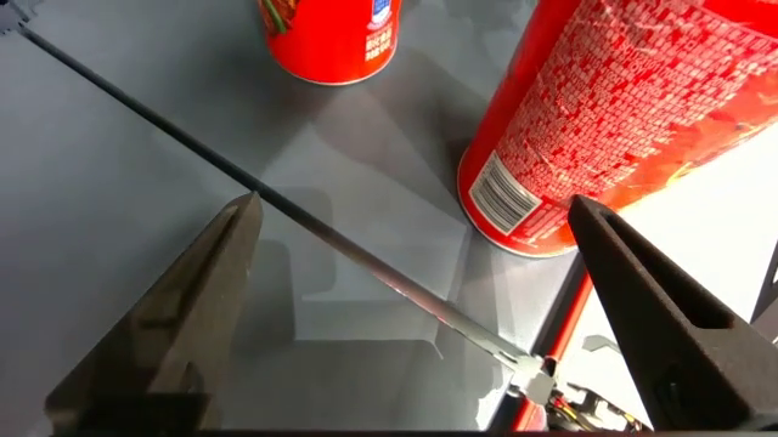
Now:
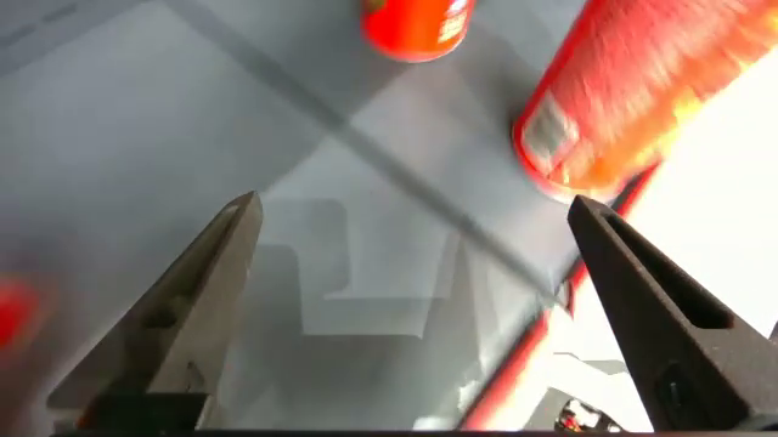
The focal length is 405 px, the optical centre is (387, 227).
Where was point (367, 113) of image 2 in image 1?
[282, 162]
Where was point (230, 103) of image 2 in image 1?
[101, 171]
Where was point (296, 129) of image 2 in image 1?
[191, 195]
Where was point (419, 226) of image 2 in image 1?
[359, 306]
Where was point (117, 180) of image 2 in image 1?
out of view
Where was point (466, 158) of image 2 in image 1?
[409, 206]
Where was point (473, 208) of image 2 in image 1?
[423, 271]
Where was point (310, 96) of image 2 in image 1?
[207, 148]
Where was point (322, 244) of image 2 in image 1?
[237, 350]
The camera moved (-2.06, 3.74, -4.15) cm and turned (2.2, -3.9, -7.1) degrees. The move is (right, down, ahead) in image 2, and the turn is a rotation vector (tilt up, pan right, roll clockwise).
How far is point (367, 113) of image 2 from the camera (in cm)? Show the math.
Same point in image 1: (282, 162)
Lens distortion: small
Without the rotation = (282, 162) rotated by (-2.2, 3.9, 7.1) degrees = (319, 168)
Disparity in y = 168 - 113 = 55 px
Pixels from centre = 168 - 227 = -59 px
Depth = (focal length * move down - pixels from centre * move ahead) / disparity = (405 * 3.74 - (-59) * (-4.15)) / 55 = (1514.7 - 244.85) / 55 = 1269.85 / 55 = 23.1 cm
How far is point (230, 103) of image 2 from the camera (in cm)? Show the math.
Same point in image 1: (101, 171)
Lens distortion: small
Without the rotation = (101, 171) rotated by (-2.2, 3.9, 7.1) degrees = (150, 157)
Disparity in x = 150 - 230 = -80 px
Pixels from centre = 150 - 387 = -237 px
Depth = (focal length * move right - pixels from centre * move ahead) / disparity = (405 * (-2.06) - (-237) * (-4.15)) / (-80) = (-834.3 - 983.55) / (-80) = -1817.85 / (-80) = 22.7 cm
